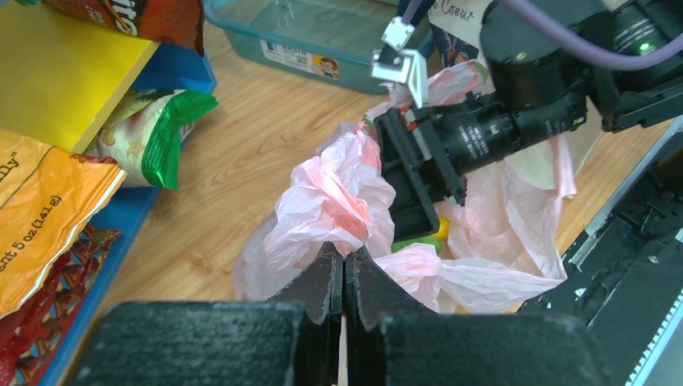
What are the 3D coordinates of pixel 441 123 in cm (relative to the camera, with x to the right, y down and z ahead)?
(7.6, -5.9, 28.1)

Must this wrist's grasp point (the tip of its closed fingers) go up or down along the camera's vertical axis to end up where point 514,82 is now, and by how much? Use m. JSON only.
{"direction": "up", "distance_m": 0.090}

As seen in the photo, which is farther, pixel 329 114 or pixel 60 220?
pixel 329 114

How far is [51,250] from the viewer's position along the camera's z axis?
23.9 cm

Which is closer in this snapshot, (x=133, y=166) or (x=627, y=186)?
(x=133, y=166)

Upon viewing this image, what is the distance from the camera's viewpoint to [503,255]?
1.119 feet

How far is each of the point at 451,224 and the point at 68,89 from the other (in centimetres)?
41.8

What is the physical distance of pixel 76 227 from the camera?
24.6 centimetres

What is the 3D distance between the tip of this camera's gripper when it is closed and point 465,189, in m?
0.176

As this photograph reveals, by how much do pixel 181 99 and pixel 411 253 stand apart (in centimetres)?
38.0

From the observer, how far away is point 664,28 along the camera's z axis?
0.210m

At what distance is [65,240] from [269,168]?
263mm

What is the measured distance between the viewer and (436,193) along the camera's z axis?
28.6 cm

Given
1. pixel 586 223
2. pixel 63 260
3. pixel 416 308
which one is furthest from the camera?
pixel 586 223

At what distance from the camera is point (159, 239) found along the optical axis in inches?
16.73

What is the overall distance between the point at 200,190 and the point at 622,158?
0.593m

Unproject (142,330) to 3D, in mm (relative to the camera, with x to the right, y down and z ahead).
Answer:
(-19, 12, 32)

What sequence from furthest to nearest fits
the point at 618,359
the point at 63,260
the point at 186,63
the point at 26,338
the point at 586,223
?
the point at 186,63, the point at 586,223, the point at 618,359, the point at 63,260, the point at 26,338

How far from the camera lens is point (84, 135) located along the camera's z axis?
12.84 inches

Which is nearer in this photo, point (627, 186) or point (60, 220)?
point (60, 220)

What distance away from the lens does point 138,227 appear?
42.9 centimetres

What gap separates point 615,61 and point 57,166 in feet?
1.260

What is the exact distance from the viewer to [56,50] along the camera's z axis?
0.377 m

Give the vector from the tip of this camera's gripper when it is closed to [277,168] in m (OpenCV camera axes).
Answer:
(-0.095, -0.056, 0.329)

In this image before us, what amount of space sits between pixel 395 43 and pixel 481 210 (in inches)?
7.10

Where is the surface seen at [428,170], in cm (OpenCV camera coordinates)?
(6.4, -2.0, 27.8)

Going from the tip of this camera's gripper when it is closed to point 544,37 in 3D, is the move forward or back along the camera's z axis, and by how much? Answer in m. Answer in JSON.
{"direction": "forward", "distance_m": 0.050}
